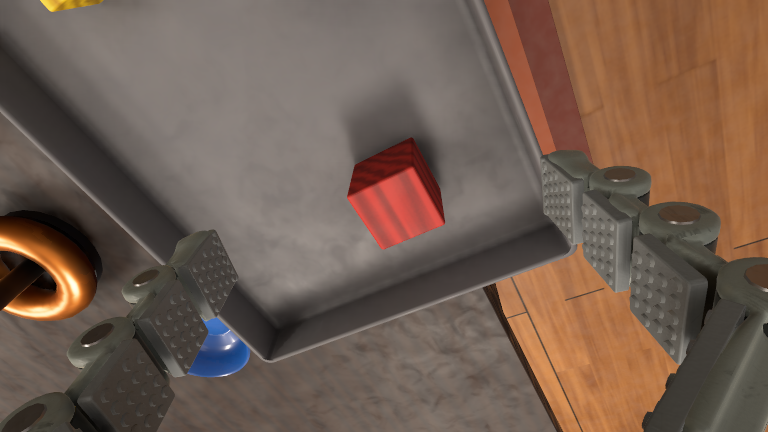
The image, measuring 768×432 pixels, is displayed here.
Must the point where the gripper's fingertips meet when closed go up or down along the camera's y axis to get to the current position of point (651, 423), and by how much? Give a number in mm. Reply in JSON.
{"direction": "down", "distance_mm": 27}

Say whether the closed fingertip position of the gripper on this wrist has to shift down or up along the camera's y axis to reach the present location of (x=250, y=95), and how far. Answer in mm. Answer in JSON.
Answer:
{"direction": "up", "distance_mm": 94}

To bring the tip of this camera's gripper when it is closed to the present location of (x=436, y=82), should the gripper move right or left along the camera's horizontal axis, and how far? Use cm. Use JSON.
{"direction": "right", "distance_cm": 4.1}

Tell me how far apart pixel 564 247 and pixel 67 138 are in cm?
40.3

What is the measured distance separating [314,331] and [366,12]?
297 mm

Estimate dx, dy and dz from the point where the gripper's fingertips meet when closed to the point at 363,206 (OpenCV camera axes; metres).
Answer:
(-0.013, -0.008, 0.154)

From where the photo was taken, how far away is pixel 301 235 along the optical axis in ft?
1.275

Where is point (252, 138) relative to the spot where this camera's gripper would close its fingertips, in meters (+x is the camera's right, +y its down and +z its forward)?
(-0.106, -0.065, 0.188)

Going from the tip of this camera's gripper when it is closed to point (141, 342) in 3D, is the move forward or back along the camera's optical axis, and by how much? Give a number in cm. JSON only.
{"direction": "back", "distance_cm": 4.0}

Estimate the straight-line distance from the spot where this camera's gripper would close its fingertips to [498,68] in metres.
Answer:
0.165

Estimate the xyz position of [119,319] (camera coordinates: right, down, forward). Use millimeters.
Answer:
(-70, 27, 109)

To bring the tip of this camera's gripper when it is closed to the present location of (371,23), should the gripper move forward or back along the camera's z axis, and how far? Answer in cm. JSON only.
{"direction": "forward", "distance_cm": 13.8}

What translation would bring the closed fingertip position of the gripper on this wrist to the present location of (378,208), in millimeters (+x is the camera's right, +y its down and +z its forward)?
(-2, -7, 155)

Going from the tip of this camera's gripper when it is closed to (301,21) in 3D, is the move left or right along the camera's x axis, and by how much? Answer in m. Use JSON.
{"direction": "left", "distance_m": 0.056}

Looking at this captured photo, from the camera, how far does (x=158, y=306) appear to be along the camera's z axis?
4.43 inches

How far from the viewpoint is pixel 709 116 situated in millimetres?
1065

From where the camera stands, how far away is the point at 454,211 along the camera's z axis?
36.7 cm

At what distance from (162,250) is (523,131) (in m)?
0.311

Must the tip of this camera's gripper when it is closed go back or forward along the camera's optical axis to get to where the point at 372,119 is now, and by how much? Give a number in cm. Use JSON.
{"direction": "forward", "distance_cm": 17.5}

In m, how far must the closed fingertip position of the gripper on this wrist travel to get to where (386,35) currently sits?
0.191
